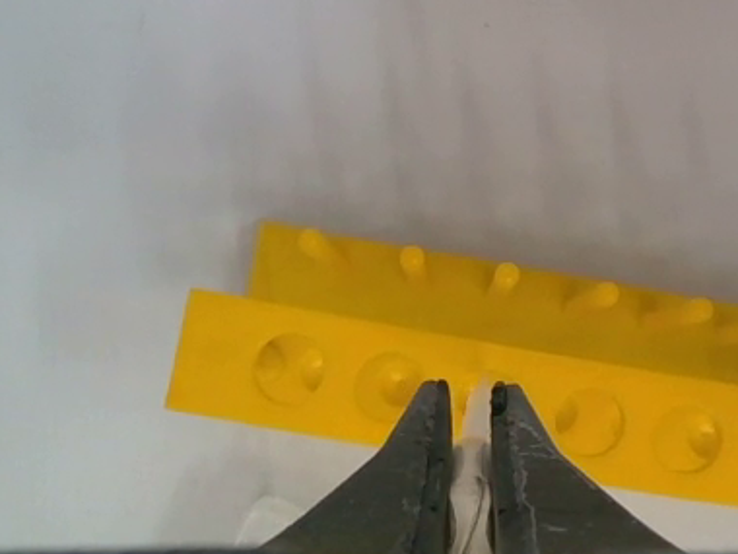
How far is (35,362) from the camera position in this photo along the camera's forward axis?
1.199 feet

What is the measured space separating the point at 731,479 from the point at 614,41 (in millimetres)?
201

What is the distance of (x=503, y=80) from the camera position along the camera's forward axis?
0.362m

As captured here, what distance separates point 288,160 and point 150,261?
0.235ft

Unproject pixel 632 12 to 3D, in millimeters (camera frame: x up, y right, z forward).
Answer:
(117, 117, 360)

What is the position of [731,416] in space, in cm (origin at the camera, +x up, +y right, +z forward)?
(-4.4, 11.5, 25.0)

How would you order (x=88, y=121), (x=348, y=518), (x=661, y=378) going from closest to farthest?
(x=348, y=518), (x=661, y=378), (x=88, y=121)

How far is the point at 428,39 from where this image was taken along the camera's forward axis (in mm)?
367

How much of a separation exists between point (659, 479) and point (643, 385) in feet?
0.097

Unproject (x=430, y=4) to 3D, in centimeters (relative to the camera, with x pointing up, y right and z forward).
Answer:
(11.9, 2.8, 36.8)

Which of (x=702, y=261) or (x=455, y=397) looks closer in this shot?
(x=455, y=397)

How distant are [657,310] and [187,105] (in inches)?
8.53

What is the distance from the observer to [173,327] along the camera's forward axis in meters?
0.362

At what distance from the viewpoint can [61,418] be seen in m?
0.362

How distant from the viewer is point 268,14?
374 millimetres

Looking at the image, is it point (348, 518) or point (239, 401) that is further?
point (239, 401)

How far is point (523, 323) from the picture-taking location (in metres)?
0.318

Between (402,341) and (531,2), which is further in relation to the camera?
(531,2)

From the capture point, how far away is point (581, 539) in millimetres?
77

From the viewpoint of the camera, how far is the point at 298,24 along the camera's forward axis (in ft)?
1.222

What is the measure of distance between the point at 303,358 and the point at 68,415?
0.144m

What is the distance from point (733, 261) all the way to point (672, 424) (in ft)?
0.399

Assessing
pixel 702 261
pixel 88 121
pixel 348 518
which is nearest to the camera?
pixel 348 518
